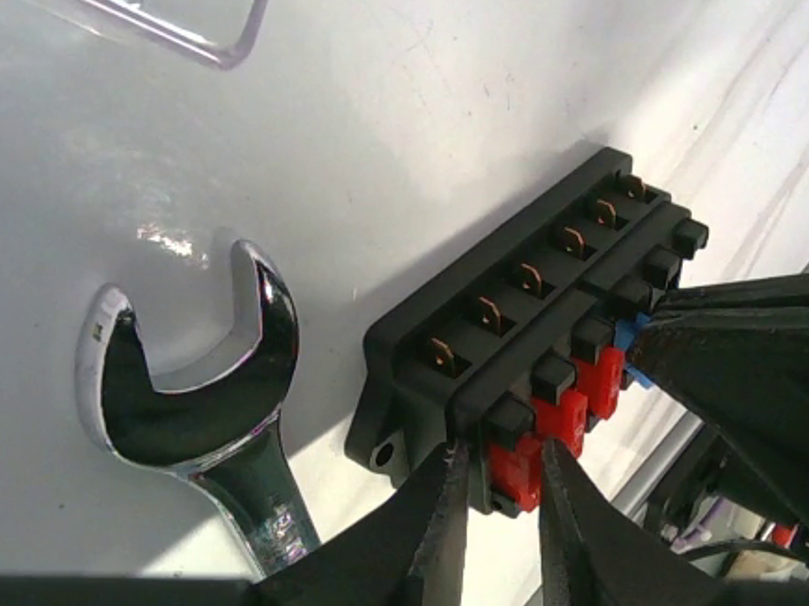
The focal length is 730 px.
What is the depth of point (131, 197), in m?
0.093
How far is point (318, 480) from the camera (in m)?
0.152
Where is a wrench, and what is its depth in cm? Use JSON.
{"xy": [199, 424], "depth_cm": 11.0}
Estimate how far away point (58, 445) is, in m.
0.099
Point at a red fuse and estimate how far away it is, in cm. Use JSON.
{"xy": [597, 382], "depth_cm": 16.6}
